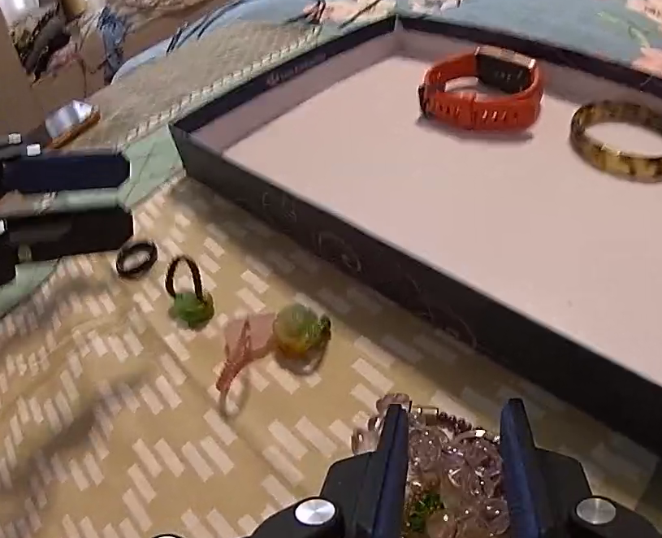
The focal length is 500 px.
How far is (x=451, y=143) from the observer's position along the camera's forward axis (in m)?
0.24

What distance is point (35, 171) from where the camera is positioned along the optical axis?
19.2 cm

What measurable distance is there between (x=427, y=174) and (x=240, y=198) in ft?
0.29

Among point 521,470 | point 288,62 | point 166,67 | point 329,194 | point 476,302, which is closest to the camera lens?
point 521,470

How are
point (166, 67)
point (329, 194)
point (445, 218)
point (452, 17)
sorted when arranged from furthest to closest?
point (452, 17), point (166, 67), point (329, 194), point (445, 218)

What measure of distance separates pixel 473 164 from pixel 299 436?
14.8 cm

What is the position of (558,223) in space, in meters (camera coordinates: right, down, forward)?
(0.092, -0.020, 0.188)

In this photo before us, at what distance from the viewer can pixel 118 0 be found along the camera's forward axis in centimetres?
189.4

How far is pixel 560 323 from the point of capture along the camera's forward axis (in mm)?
155

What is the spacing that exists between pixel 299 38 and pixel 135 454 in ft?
1.22

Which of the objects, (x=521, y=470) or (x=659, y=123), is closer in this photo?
(x=521, y=470)

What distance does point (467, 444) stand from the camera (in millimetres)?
129

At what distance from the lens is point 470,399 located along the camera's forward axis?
145 millimetres

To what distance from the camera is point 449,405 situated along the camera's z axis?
14.6 centimetres

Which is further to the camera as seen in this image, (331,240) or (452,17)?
(452,17)

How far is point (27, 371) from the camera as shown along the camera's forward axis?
7.88 inches

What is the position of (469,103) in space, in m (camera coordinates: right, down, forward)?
(0.067, -0.085, 0.236)

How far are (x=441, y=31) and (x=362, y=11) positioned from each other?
1.780 ft

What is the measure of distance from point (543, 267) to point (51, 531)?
20.9 cm

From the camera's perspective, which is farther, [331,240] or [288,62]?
[288,62]

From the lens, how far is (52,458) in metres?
0.16

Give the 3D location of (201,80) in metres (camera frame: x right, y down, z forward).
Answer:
(-0.115, -0.157, 0.394)

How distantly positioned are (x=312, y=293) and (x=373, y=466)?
0.343ft
